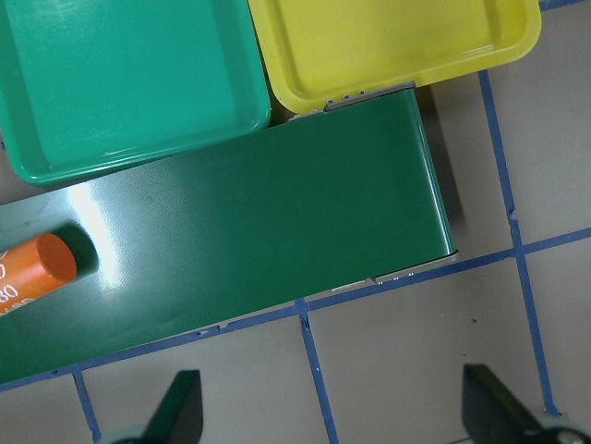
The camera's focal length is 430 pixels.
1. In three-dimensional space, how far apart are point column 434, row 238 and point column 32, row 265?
13.1 inches.
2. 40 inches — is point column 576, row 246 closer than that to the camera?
Yes.
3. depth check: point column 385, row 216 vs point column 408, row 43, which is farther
Point column 408, row 43.
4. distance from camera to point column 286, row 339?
17.9 inches.
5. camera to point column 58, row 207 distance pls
14.5 inches.
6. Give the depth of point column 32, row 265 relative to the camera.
13.4 inches.
